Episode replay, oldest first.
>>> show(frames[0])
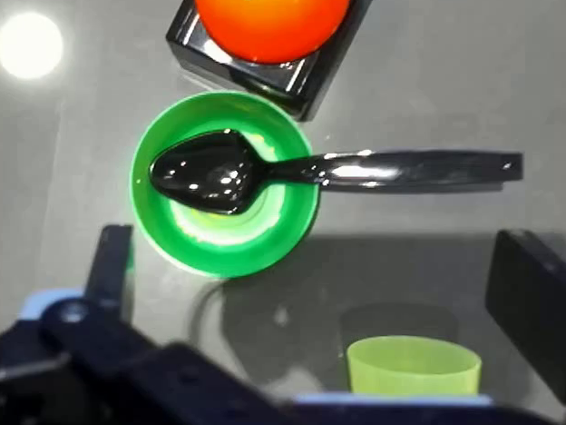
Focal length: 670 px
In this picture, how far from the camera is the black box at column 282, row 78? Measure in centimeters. About 40.3 cm.
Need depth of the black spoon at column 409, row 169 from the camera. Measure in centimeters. 43.4 cm, roughly.
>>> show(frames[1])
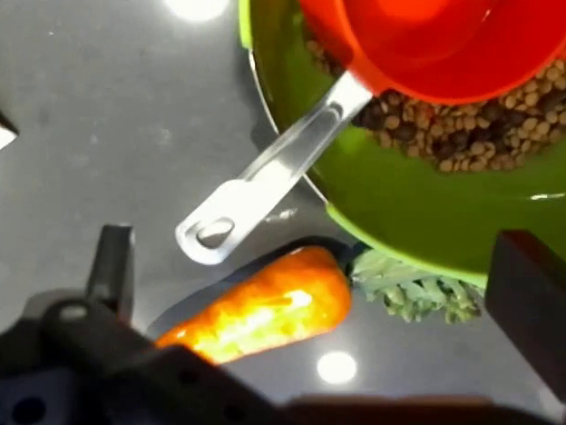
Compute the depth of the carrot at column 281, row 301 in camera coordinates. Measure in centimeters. I'd estimate 31.0 cm.
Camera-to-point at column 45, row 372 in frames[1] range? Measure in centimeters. The depth is 10.8 cm.
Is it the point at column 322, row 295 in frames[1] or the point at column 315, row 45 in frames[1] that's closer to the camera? The point at column 315, row 45 in frames[1] is in front.
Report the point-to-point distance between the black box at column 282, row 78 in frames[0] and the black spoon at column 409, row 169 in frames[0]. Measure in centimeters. Approximately 10.0 cm.
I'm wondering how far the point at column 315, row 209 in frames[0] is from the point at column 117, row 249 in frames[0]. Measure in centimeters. Roughly 30.5 cm in a straight line.
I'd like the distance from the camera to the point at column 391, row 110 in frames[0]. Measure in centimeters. About 47.3 cm from the camera.
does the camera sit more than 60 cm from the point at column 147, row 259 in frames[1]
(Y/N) N.
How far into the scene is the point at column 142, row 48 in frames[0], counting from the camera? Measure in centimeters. Close to 46.7 cm.
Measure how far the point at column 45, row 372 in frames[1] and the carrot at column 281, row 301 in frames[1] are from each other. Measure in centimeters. Around 20.7 cm.
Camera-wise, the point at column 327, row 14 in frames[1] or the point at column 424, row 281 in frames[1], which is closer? That's the point at column 327, row 14 in frames[1].
